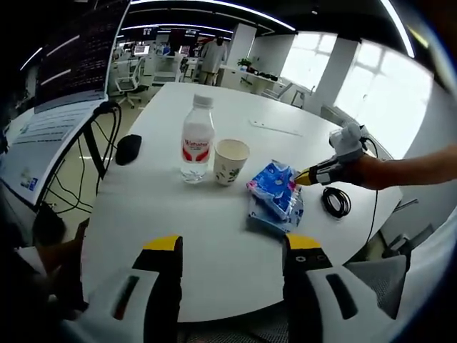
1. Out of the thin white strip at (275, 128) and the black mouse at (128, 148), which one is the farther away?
The thin white strip.
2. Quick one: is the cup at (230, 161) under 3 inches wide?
yes
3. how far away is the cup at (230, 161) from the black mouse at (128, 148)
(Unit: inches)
Roughly 9.7 inches in a straight line.
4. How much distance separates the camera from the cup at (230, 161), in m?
Looks like 0.269 metres.
